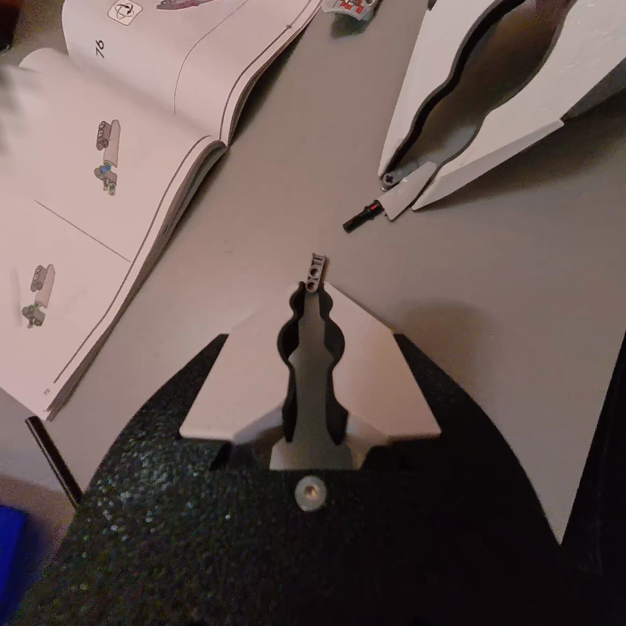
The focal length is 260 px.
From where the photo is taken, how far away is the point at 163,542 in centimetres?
4.4

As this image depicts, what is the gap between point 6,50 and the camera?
0.179m

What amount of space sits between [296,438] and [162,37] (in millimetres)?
246

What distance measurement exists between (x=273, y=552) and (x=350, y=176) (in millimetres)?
170

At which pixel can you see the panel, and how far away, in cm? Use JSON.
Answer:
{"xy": [405, 193], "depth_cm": 14.9}

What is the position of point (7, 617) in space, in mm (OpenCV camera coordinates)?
(-170, 170, 147)

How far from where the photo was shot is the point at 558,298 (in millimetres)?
146

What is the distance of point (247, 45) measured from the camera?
15.7cm

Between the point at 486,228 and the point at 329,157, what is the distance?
4.00 inches

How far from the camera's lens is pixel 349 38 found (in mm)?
166

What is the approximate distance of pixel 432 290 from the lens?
150 millimetres

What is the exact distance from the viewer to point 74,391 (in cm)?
15.7

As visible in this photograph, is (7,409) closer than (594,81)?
No

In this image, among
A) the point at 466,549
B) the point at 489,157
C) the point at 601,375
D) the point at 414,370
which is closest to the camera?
the point at 466,549

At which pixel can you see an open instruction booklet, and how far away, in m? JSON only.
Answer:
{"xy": [111, 162], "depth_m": 0.153}

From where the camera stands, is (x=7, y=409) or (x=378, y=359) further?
(x=7, y=409)

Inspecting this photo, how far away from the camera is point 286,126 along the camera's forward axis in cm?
16.4

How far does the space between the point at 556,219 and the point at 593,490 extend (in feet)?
0.482

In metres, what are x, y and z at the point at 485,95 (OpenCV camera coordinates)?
(0.104, -0.130, 0.158)
